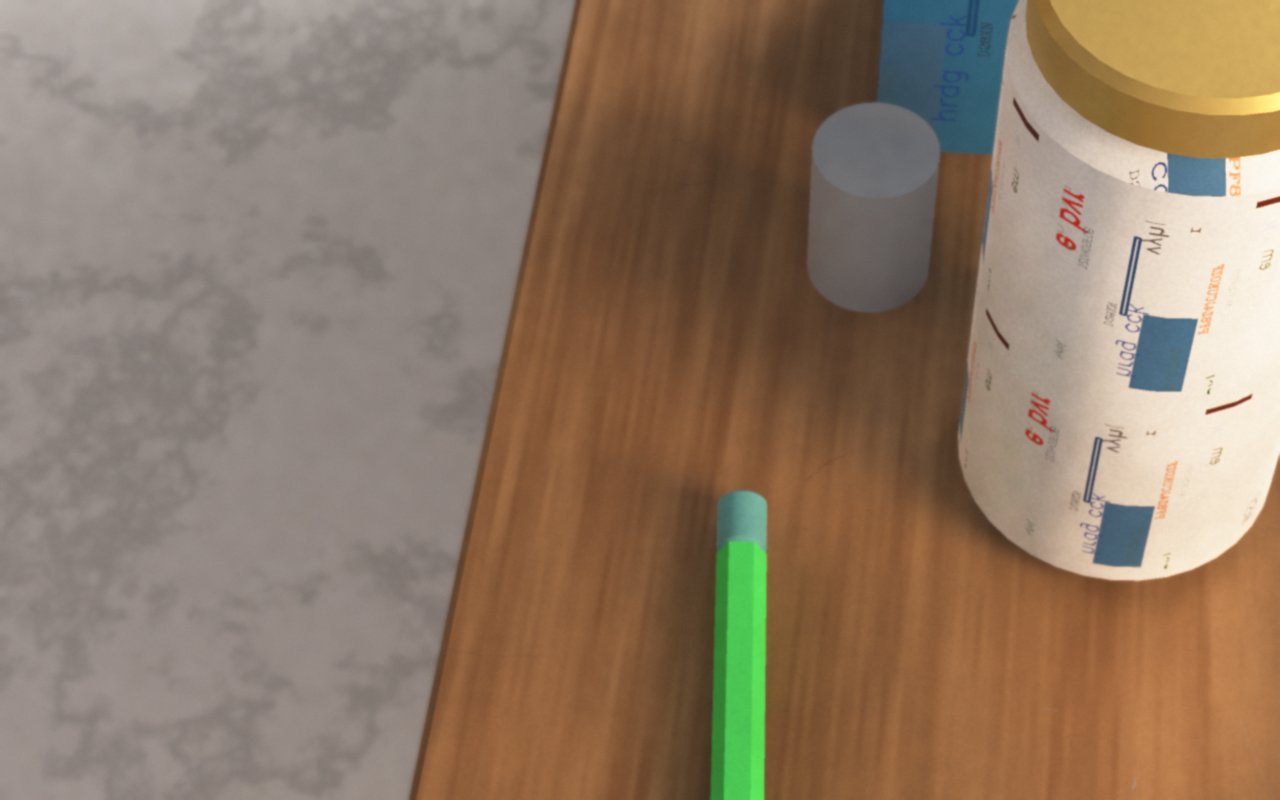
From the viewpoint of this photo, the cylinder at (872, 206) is 60 cm away.
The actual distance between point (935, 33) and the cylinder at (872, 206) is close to 5 cm.
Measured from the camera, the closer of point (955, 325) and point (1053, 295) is point (1053, 295).
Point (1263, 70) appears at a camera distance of 47 cm.
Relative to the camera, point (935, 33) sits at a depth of 62 cm.
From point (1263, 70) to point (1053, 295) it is 7 cm.
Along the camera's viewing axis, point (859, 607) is 58 cm out.
